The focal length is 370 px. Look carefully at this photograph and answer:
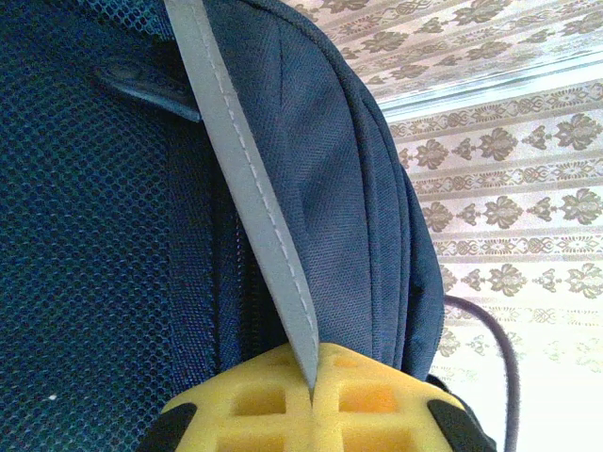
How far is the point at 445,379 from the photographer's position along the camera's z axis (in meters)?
0.820

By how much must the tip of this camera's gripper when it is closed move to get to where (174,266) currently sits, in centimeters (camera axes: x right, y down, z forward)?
(-3.8, -2.3, 0.7)

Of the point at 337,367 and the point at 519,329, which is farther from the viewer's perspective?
the point at 519,329

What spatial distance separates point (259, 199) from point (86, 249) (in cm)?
5.0

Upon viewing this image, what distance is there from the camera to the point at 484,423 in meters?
0.782

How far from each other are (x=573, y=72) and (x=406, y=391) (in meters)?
0.843

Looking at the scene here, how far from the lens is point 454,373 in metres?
0.810

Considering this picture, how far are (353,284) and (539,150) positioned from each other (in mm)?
777

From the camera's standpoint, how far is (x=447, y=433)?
54 millimetres

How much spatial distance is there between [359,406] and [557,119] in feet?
2.715

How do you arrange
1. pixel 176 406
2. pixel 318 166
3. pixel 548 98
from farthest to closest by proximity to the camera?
1. pixel 548 98
2. pixel 318 166
3. pixel 176 406

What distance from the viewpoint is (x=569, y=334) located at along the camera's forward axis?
0.703 meters

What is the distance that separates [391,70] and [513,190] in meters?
0.350

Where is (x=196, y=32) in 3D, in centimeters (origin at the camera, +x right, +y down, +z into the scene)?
(-2.4, -4.3, 8.1)

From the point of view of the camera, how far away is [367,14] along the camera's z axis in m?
0.482

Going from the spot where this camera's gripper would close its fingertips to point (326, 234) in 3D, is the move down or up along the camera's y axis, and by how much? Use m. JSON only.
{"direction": "up", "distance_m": 0.032}

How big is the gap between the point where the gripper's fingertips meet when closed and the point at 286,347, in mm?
11

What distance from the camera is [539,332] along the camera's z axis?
728 mm

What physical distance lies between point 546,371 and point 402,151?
1.792 feet

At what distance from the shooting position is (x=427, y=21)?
509 mm

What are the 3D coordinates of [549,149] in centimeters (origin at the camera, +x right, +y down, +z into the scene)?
(47.9, -15.1, 71.0)

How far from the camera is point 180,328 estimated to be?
0.098 m

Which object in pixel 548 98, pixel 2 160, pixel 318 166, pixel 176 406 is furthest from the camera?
pixel 548 98

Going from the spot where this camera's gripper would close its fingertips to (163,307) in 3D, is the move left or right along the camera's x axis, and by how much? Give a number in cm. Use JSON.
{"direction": "left", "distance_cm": 4.0}

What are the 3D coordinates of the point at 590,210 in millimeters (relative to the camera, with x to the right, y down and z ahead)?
(536, -30, 682)

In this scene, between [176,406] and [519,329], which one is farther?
[519,329]

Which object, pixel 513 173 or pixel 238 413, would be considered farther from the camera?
pixel 513 173
